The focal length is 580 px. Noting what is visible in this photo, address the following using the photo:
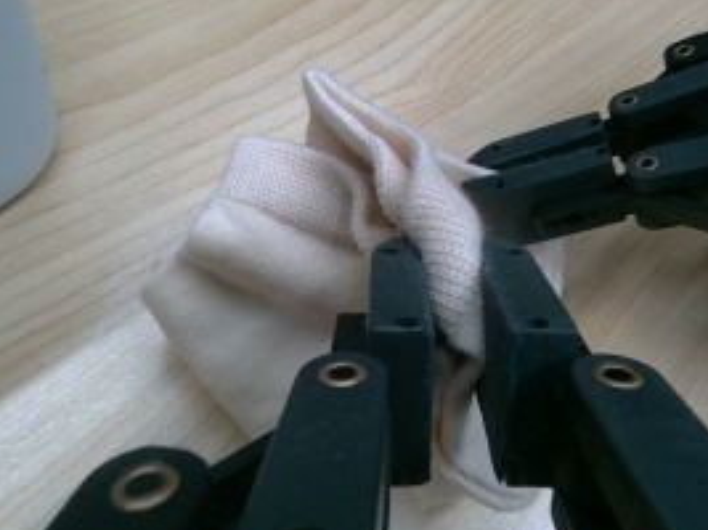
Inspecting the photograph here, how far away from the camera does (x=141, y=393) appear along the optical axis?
0.140 m

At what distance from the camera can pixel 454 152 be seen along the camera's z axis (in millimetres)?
197

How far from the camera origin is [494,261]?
0.091m

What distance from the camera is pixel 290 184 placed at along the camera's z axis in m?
0.115

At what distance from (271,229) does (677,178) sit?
9.2cm

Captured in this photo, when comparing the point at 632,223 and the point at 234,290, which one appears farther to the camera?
the point at 632,223

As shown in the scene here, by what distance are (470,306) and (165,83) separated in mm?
142

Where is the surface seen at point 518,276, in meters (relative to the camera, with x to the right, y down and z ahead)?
(0.025, 0.002, 0.086)

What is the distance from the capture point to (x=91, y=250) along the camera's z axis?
155mm

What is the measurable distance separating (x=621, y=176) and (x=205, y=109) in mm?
126

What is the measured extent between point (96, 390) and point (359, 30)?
158 millimetres

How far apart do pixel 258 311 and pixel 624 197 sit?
0.092 metres

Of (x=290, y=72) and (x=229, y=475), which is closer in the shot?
(x=229, y=475)

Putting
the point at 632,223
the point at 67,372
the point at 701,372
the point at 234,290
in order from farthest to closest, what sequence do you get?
the point at 632,223 → the point at 701,372 → the point at 67,372 → the point at 234,290

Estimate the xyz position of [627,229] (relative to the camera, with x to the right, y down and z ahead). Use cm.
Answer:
(9.6, -1.3, 19.5)

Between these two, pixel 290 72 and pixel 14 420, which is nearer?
pixel 14 420

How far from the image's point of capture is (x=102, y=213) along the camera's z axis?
0.161 meters

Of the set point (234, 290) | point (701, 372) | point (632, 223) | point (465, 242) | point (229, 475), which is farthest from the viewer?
point (632, 223)

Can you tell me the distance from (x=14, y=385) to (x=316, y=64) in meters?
0.137

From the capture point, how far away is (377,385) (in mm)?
66

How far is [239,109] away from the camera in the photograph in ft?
0.618

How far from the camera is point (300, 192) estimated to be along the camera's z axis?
11.4cm

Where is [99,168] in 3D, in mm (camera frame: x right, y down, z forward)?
(-72, -28, 168)
